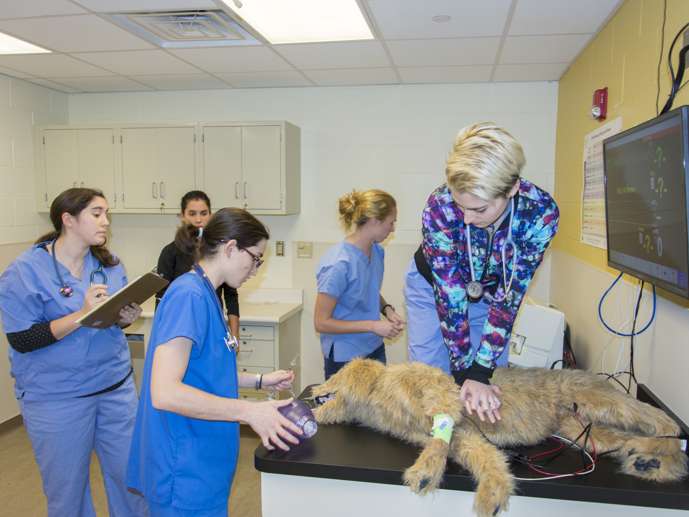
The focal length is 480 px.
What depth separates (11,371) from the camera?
193 cm

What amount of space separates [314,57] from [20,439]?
325 centimetres

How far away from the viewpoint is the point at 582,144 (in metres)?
2.70

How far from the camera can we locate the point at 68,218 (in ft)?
6.39

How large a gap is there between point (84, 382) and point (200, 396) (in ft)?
3.24

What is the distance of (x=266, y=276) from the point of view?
3.89 meters

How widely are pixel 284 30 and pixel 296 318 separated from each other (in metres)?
2.06

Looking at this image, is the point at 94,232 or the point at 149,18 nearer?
the point at 94,232

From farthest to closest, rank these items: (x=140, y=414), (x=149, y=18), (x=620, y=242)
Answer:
(x=149, y=18)
(x=620, y=242)
(x=140, y=414)

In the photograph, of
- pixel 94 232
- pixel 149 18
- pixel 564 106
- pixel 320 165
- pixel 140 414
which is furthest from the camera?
pixel 320 165

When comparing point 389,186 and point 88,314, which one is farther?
point 389,186

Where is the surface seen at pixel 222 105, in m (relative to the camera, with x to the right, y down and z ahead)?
(-0.97, -1.22, 3.86)

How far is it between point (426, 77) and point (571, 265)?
1.63 m

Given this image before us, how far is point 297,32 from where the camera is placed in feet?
8.85

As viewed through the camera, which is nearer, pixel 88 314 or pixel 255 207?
pixel 88 314

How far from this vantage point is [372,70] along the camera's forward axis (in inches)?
127

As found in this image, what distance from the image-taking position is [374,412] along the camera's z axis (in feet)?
4.79

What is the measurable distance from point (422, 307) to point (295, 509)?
2.59 ft

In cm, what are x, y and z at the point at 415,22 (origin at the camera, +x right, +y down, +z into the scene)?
(36, -117, 237)

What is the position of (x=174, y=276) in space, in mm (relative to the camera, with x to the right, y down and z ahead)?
(-911, 95, 2590)

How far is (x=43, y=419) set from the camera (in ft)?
6.17

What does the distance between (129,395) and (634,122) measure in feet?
7.90

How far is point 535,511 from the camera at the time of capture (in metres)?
1.23
